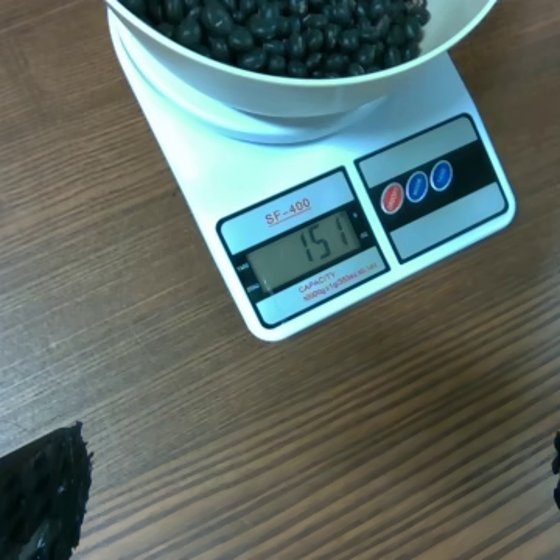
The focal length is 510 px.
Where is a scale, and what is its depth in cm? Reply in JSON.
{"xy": [341, 199], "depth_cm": 24.3}
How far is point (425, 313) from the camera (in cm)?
26.6
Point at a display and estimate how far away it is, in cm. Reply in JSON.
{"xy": [321, 241], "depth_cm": 24.1}
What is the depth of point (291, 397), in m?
0.249
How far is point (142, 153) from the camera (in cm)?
25.0
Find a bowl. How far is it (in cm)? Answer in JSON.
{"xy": [262, 94], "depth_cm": 16.9}
